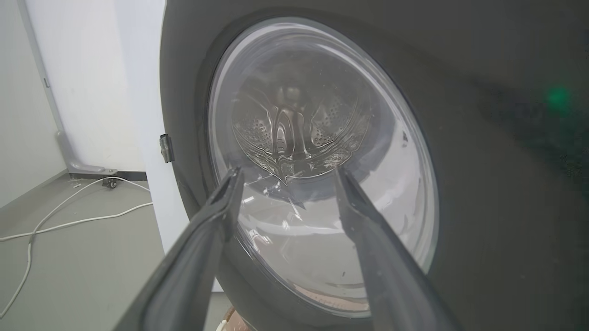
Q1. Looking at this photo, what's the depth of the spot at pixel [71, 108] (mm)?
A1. 920 mm

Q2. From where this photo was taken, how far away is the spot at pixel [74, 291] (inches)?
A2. 23.0 in

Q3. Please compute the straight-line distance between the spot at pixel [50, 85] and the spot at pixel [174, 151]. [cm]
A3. 100.6 cm

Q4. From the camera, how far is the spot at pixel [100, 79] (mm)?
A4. 875 mm

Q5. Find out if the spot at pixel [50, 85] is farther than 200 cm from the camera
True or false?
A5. false

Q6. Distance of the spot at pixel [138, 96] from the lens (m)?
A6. 0.363 m

